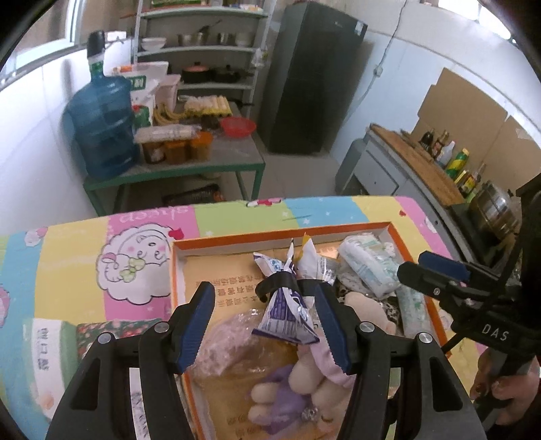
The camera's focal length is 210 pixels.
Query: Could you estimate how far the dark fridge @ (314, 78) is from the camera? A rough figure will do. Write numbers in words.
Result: One thousand three hundred thirty-seven millimetres.
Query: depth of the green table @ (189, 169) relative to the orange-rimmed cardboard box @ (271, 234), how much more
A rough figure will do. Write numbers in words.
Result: Five hundred forty-two millimetres.
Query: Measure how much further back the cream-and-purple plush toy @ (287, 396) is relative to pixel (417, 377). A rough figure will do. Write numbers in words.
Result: Seventy-five millimetres.
